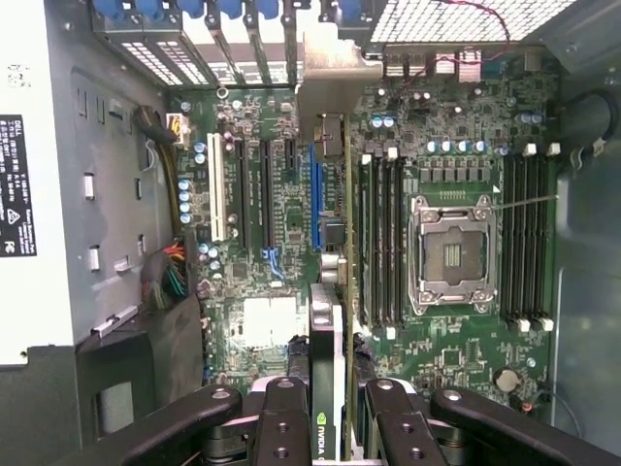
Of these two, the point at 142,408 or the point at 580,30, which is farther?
the point at 580,30

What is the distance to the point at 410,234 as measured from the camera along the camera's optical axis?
0.323 metres

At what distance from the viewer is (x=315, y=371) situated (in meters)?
0.128

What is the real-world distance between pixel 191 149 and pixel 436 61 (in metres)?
0.203

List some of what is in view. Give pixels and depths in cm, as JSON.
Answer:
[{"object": "gpu", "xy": [328, 341], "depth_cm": 12.9}, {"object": "square silver processor socket", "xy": [454, 254], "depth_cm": 32.7}]

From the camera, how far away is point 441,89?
31.5 cm

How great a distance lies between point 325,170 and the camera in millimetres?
318

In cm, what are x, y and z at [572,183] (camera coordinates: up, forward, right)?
(4.5, 31.1, 21.7)

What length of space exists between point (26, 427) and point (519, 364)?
0.363m

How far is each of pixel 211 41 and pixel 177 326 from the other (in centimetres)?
18.0

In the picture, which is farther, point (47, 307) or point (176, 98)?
point (176, 98)

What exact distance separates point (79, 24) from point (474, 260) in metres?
0.320

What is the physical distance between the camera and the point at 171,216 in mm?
317

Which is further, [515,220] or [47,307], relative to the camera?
[515,220]

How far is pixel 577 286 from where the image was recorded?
306mm

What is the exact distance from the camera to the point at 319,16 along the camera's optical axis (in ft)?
0.672

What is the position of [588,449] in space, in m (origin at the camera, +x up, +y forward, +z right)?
(-0.043, 0.076, 0.056)

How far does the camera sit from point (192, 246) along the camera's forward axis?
0.310 meters
